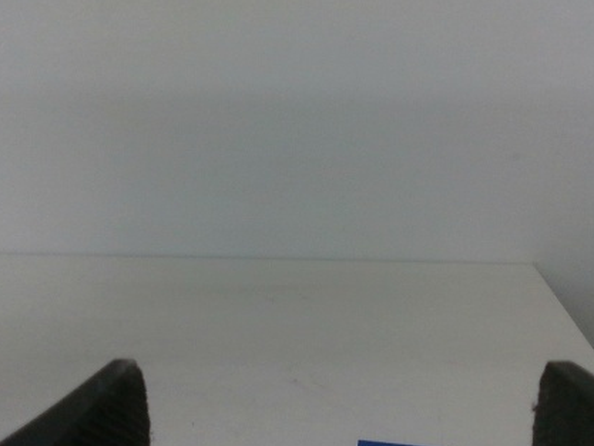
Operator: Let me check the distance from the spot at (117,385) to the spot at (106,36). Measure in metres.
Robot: ~0.560 metres
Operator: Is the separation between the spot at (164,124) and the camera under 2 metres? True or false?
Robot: true
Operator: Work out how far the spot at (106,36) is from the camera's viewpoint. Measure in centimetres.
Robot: ~60.4 centimetres
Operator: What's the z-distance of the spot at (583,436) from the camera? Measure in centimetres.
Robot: ~9.9 centimetres
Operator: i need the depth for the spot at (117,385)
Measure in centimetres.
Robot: ~10.2 centimetres
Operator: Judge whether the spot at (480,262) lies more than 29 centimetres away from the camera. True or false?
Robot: true
